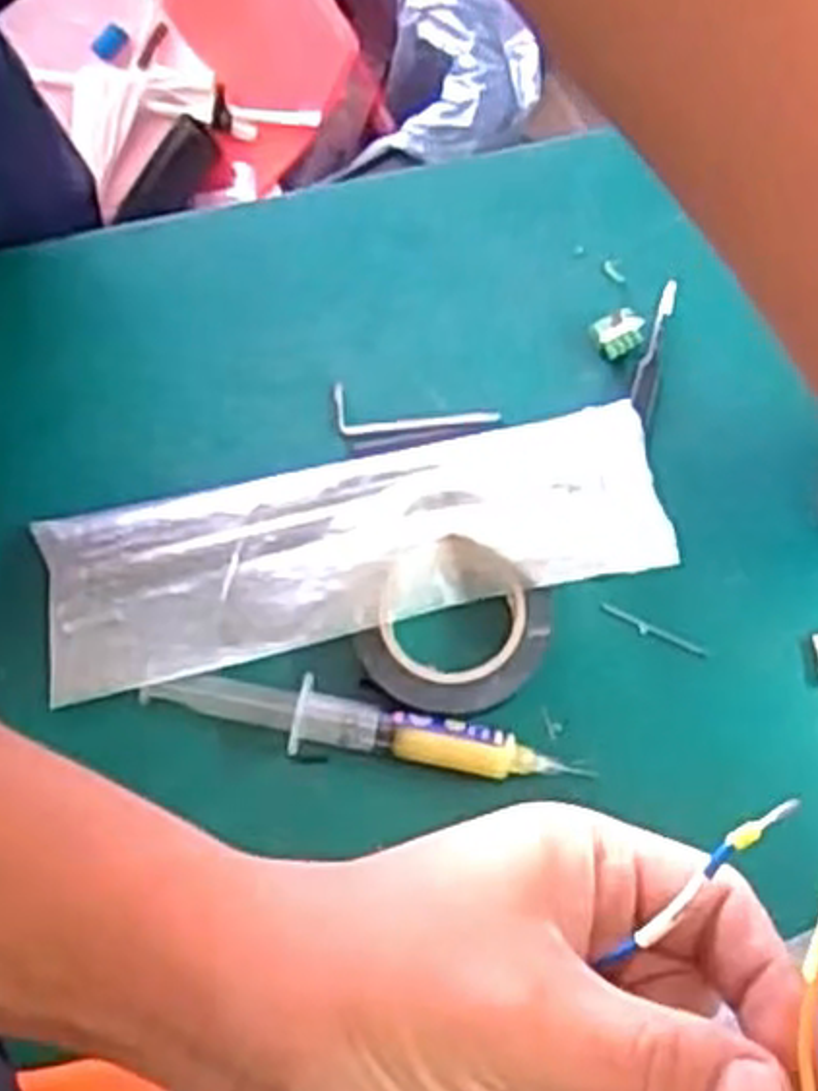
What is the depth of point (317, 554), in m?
0.480
